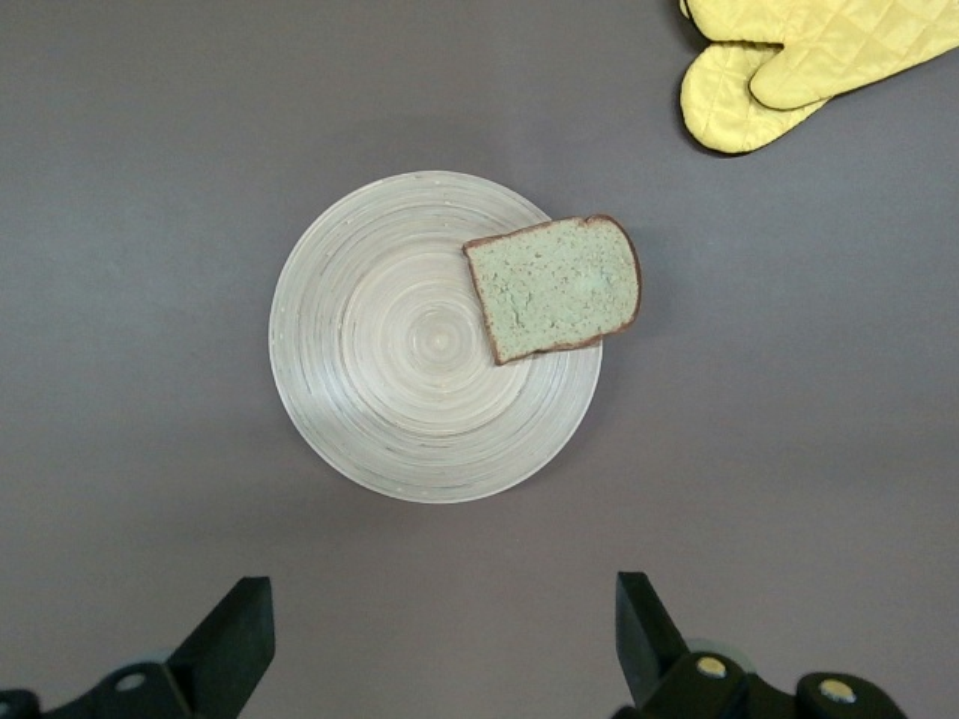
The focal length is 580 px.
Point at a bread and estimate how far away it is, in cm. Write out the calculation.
Pixel: (558, 285)
Edges: (481, 304), (638, 267)
Size in the image = √((638 - 481)² + (304 - 267)²) = 161 px
Real size ≈ 14.0 cm
Depth = focal length · real size / size in the image = 580 · 14.0 / 161 = 50.4 cm
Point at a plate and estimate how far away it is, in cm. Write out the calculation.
Pixel: (391, 385)
Edges: (365, 187), (491, 493)
Size in the image = √((491 - 365)² + (493 - 187)²) = 331 px
Real size ≈ 29.8 cm
Depth = focal length · real size / size in the image = 580 · 29.8 / 331 = 52.2 cm
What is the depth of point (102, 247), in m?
0.56
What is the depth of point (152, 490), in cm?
58.8
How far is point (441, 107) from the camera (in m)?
0.54
